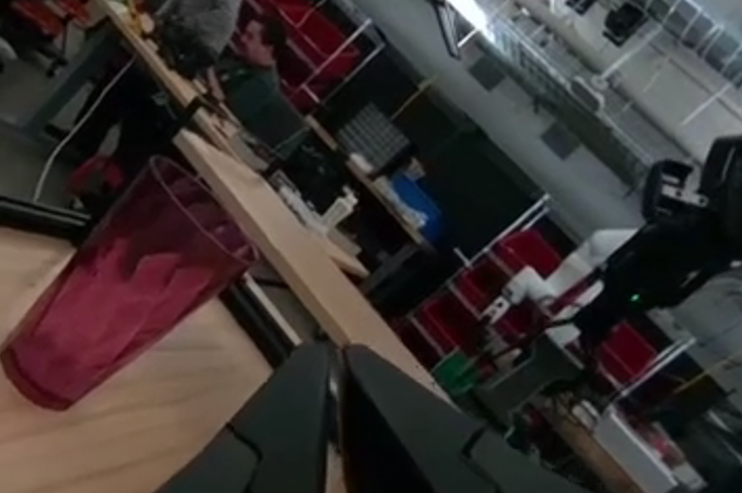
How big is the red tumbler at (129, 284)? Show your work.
True size: about 17.1 cm
Endpoints: (22, 392), (214, 200)
Apparent size = sqrt((214 - 22)^2 + (392 - 200)^2) = 272 px
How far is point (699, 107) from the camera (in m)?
3.803
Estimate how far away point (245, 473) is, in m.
0.064
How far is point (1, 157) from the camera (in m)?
3.069
